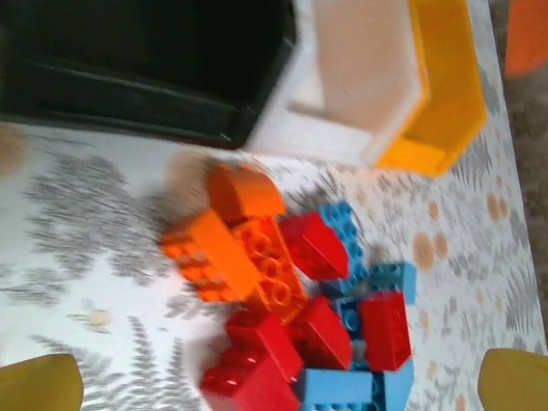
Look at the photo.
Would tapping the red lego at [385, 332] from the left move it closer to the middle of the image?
no

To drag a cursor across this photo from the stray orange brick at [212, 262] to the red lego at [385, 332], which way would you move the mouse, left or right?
right

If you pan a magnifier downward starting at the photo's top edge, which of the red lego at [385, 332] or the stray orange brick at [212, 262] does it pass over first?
the stray orange brick

